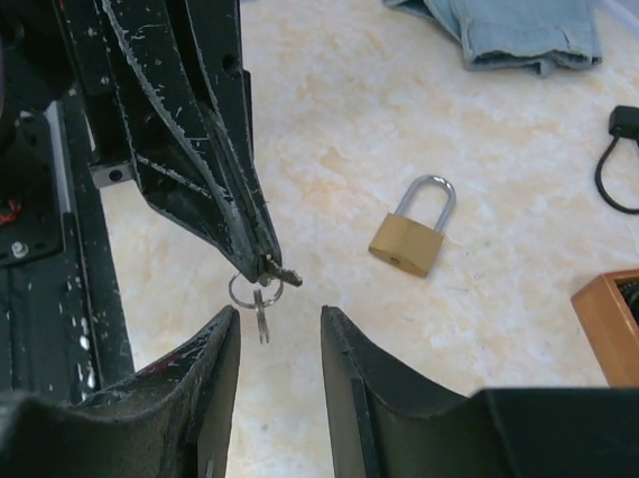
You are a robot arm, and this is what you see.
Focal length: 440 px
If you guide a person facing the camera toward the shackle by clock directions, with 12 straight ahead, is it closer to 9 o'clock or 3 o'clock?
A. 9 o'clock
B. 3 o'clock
A.
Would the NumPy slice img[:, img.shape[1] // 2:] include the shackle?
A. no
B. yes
B.
